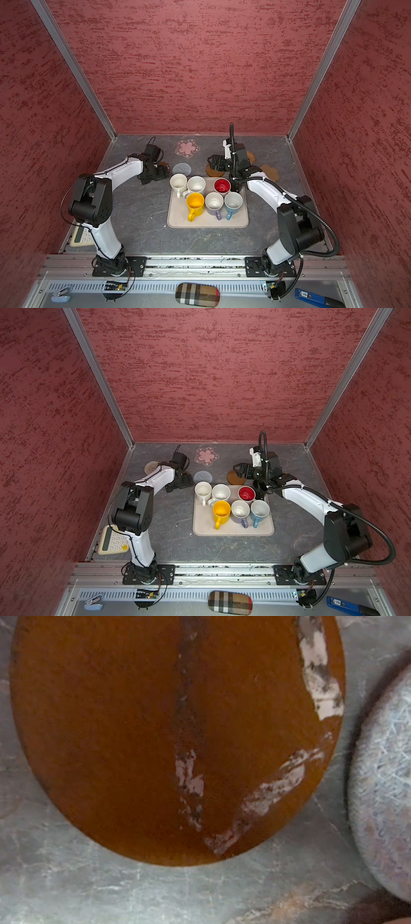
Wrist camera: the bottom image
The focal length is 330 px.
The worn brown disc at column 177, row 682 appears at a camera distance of 11.1 cm.
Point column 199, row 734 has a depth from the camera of 11.4 cm.
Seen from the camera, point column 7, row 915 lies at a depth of 11.7 cm.
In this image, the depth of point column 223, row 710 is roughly 11.5 cm.
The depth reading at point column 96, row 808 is 11.0 cm.
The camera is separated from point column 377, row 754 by 13.7 cm.
